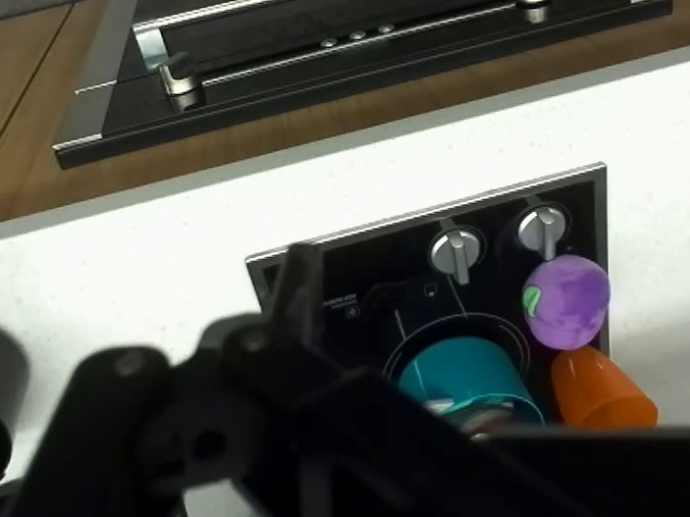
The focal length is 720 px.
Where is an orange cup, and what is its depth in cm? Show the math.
Pixel: (604, 403)
Edge pixels: (554, 390), (636, 386)
Apparent size = √((636 − 554)² + (390 − 386)²) = 82 px
Real size ≈ 7.3 cm
Depth = focal length × real size ÷ apparent size = 720 × 7.3 ÷ 82 = 64.1 cm
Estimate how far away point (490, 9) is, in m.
0.733
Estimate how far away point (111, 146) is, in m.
0.652
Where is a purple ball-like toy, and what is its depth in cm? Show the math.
Pixel: (569, 284)
Edge pixels: (523, 288), (605, 315)
Apparent size = √((605 − 523)² + (315 − 288)²) = 86 px
Real size ≈ 6.7 cm
Depth = focal length × real size ÷ apparent size = 720 × 6.7 ÷ 86 = 56.1 cm
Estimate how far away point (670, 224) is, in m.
0.625
